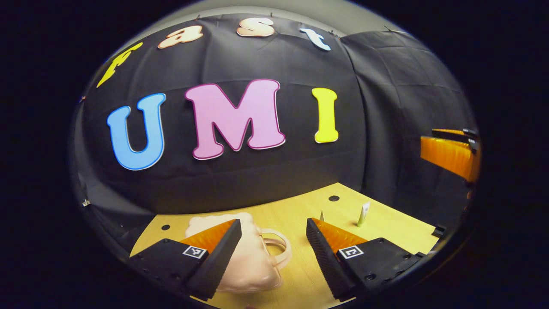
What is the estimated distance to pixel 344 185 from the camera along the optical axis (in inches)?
29.70

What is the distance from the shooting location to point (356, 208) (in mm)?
490

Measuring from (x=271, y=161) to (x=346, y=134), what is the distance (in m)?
0.45

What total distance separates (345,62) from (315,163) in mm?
754

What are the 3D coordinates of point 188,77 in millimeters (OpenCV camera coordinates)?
(-321, -337, 359)

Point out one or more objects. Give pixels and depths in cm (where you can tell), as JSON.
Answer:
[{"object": "small pale pink hard-shell suitcase", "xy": [246, 262]}, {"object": "yellow wooden table", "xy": [300, 214], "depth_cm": 53.7}]

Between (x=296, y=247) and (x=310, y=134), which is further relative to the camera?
(x=310, y=134)

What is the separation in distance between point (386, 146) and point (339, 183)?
0.41m

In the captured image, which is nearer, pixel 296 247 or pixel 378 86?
pixel 296 247

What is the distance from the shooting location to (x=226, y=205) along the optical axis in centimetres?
56.9

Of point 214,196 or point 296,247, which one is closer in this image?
point 296,247

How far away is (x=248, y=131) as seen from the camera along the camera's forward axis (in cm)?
49.5

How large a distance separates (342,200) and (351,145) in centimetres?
35.1

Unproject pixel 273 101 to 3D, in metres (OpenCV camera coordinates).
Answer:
(-0.002, -0.243, 0.491)

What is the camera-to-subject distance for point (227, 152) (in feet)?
1.61

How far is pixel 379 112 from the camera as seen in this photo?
2.053 feet

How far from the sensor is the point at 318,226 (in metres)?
0.11

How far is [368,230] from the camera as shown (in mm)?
355
